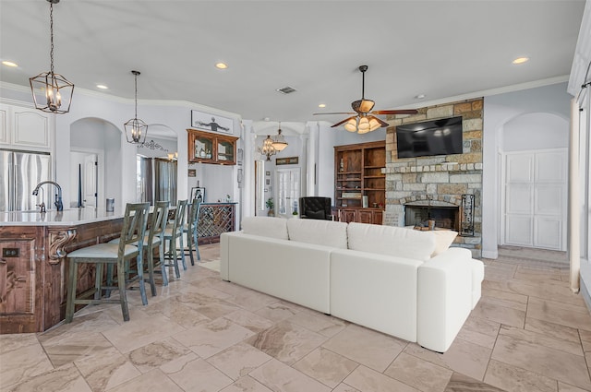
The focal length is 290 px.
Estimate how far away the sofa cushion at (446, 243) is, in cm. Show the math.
Edge pixels: (431, 232), (457, 232)
Real span ≈ 21.9 cm
Apparent span = 457 - 431 = 26 px
Depth = focal length × real span / apparent span = 290 × 21.9 / 26 = 244.3 cm
